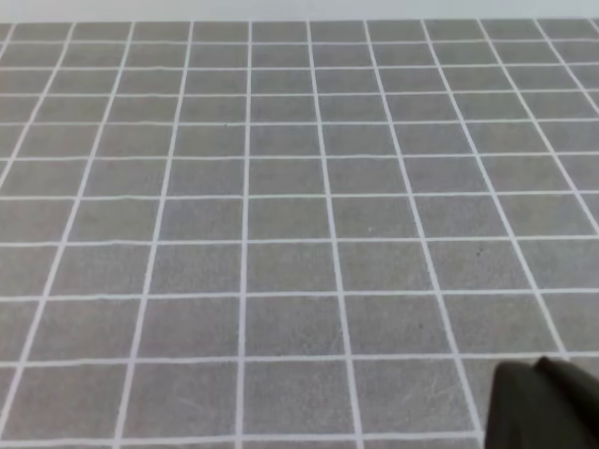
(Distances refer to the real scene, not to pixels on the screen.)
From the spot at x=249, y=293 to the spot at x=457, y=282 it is 4.6 inches.
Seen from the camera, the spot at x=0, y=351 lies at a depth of 12.0 inches.
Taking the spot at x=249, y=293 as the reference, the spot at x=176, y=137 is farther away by 4.2 inches.
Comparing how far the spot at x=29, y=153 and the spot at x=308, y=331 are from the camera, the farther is the spot at x=29, y=153.
